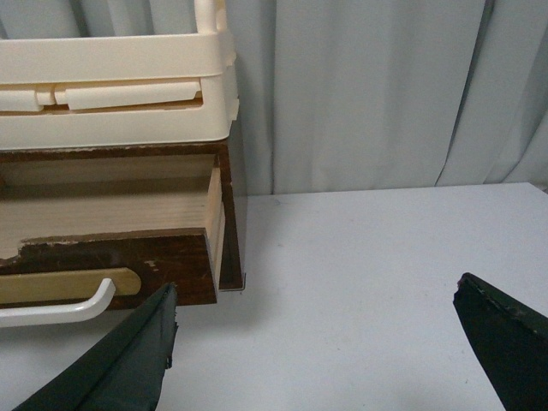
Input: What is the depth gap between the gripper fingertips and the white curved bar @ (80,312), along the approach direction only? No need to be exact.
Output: Roughly 0.10 meters
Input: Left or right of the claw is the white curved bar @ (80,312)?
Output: Left
